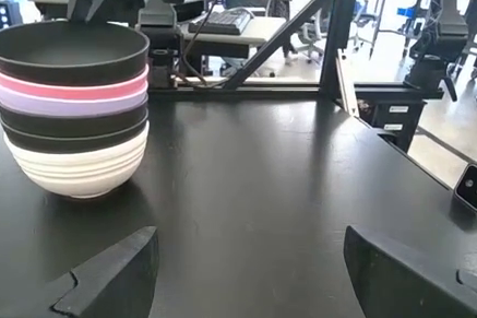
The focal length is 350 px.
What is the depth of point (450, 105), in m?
3.696
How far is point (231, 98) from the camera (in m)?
0.726
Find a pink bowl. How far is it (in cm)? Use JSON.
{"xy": [121, 90], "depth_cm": 32.8}
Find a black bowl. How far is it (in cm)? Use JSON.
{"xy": [38, 125], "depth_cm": 31.5}
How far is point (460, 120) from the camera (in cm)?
331.3
